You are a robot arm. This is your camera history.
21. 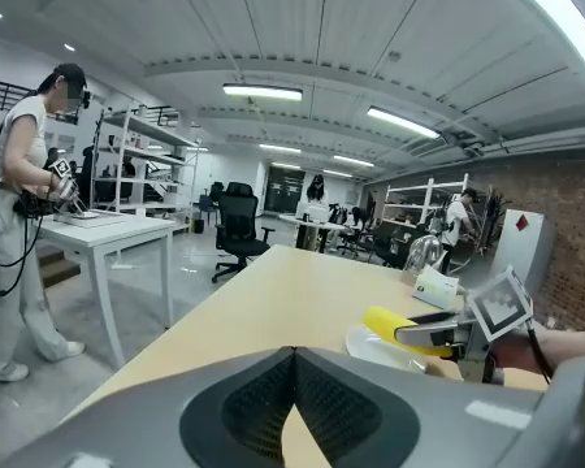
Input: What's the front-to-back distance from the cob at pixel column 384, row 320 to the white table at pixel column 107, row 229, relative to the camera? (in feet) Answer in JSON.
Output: {"answer_ft": 1.3}
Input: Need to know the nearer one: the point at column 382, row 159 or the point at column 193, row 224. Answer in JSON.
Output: {"answer": "point at column 193, row 224"}
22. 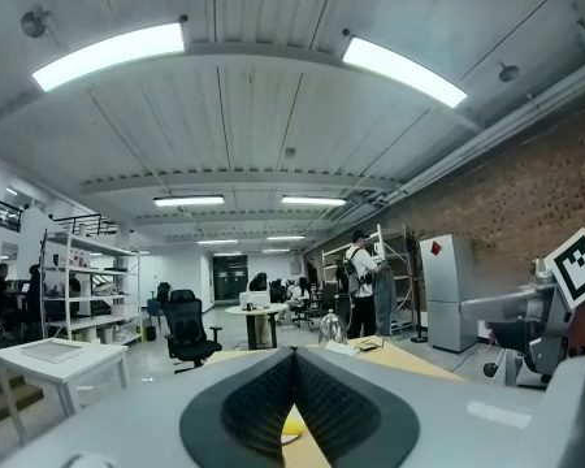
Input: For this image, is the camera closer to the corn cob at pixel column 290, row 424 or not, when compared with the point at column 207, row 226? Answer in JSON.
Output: {"answer": true}
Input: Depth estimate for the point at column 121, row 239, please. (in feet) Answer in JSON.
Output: {"answer_ft": 11.5}
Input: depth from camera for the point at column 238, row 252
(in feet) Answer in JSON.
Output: {"answer_ft": 17.5}
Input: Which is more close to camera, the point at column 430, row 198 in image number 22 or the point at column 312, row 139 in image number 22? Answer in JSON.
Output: {"answer": "point at column 312, row 139 in image number 22"}
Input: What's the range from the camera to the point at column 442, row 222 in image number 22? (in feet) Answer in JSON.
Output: {"answer_ft": 8.9}
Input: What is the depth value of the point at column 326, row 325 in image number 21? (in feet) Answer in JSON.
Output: {"answer_ft": 1.2}
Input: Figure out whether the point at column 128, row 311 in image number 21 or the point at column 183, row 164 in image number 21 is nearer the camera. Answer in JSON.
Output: {"answer": "point at column 128, row 311 in image number 21"}
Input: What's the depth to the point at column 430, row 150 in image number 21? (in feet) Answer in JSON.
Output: {"answer_ft": 10.7}
